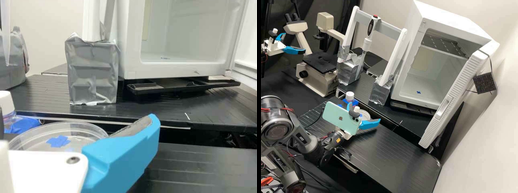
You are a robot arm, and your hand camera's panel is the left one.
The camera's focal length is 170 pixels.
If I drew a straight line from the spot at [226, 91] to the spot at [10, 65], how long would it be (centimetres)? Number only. 52.3
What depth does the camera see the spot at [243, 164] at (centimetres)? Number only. 18.4
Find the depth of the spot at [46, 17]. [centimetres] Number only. 86.9
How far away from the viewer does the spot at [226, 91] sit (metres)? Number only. 0.467
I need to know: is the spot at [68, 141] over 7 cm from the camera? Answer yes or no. Yes
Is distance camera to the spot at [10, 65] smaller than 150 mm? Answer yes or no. No
